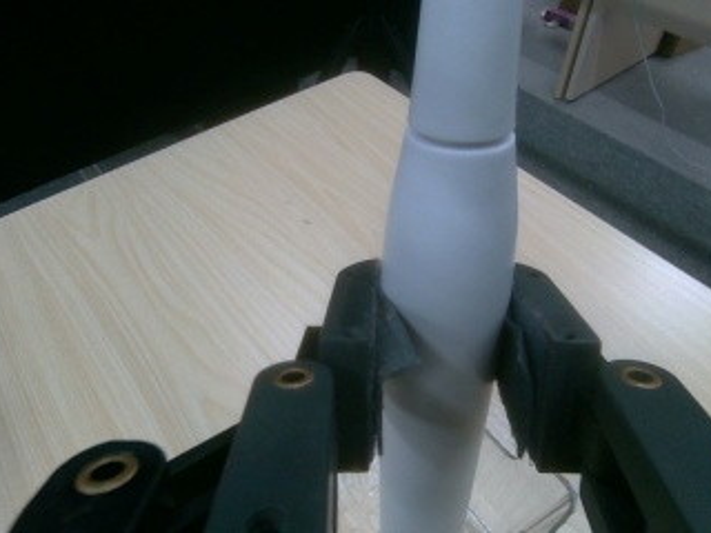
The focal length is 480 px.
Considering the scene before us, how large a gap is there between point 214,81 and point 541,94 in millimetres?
1375

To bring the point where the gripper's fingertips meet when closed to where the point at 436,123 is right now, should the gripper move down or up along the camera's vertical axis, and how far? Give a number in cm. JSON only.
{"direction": "up", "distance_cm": 3.1}

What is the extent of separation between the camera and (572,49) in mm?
1580

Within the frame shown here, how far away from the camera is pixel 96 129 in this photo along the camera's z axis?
26.48 inches

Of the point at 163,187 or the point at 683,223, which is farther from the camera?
the point at 683,223

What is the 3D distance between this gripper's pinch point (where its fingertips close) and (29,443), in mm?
327

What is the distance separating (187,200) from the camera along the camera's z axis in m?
0.467

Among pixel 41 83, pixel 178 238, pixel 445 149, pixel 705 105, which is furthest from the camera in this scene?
pixel 705 105

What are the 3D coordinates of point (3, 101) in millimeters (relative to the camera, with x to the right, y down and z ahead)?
(-407, -192, 590)

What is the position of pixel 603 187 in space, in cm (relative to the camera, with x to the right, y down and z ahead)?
(75.5, -24.0, 141.1)

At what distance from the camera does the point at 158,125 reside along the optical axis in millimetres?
730

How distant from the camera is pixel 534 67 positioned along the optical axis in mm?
1842

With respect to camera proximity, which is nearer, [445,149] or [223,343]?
[445,149]

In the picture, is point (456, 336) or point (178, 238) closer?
point (456, 336)

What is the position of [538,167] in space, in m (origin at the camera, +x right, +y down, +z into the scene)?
(0.583, -0.313, 1.489)

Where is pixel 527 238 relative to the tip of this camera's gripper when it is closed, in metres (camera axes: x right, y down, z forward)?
(0.135, -0.033, 0.305)

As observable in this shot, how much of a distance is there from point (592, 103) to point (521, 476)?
68.03 inches

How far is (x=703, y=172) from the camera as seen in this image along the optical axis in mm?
1421

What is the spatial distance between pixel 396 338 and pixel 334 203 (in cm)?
37.7

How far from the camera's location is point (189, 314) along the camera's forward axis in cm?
38.0

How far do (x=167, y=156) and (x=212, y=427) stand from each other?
1.005 ft

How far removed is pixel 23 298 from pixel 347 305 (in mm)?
410

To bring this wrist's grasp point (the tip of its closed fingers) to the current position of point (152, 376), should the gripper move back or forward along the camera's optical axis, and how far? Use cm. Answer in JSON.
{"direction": "forward", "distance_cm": 23.6}

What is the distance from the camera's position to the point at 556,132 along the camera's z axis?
158.5 cm

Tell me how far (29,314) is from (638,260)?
494 mm

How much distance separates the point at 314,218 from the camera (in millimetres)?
444

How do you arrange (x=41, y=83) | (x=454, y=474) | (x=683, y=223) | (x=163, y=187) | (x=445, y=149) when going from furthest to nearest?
(x=683, y=223)
(x=41, y=83)
(x=163, y=187)
(x=454, y=474)
(x=445, y=149)
